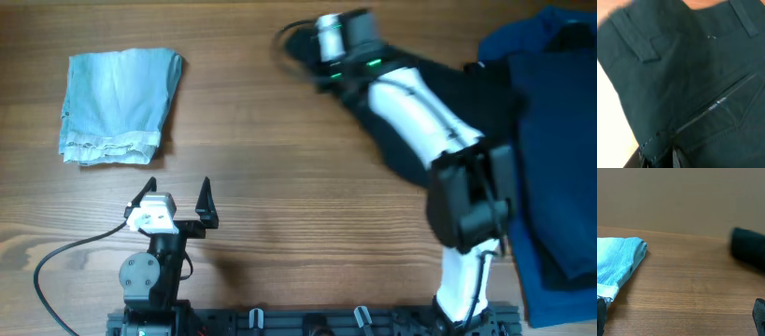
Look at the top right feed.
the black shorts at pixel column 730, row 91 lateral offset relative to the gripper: 0.082 m to the right
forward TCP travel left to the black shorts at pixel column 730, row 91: 0.110 m
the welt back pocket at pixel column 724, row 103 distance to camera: 0.198 m
